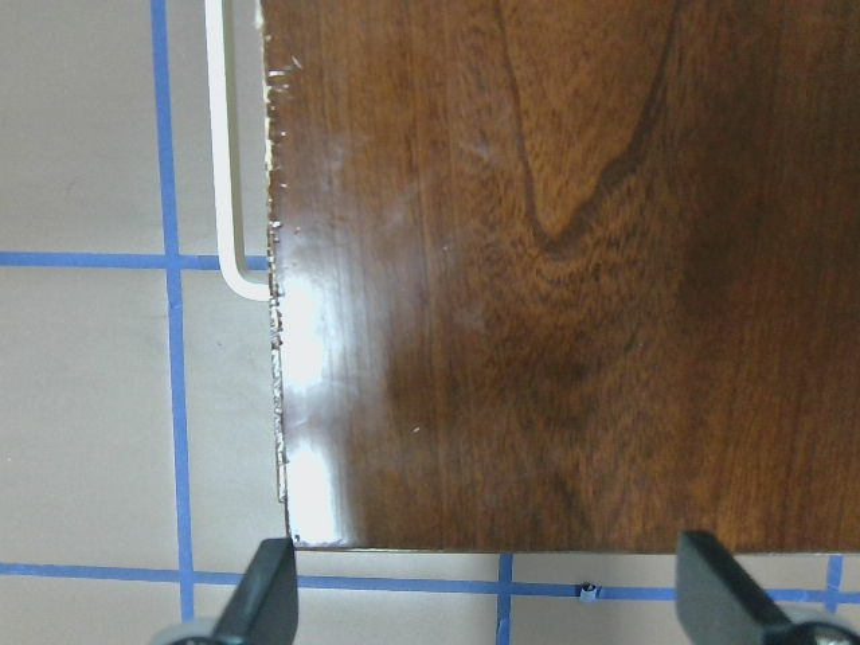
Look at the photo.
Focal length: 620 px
TCP line-up move for the white handle	Left by 10.2 centimetres / up by 6.7 centimetres.
forward gripper travel left to the blue tape grid near x=175, y=262	28.4 centimetres.
forward reach from the fingertips to the white handle	12.5 centimetres.
lateral correction for the blue tape grid near x=175, y=262	Left.
